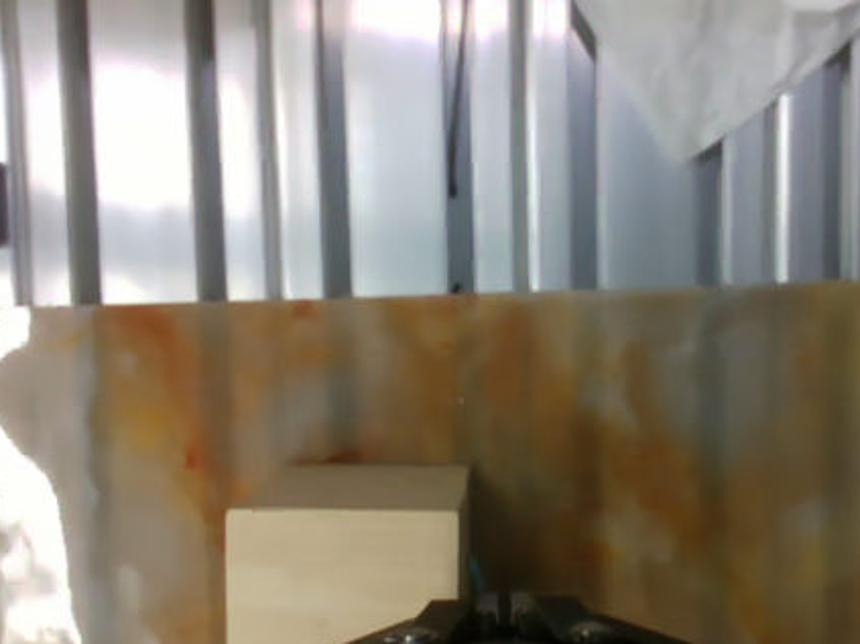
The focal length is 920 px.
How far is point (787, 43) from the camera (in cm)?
28.8
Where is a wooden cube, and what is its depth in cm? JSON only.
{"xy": [346, 537], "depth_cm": 21.8}
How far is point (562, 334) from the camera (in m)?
0.295
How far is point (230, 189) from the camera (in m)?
0.294
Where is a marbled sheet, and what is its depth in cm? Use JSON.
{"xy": [826, 468], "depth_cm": 29.8}
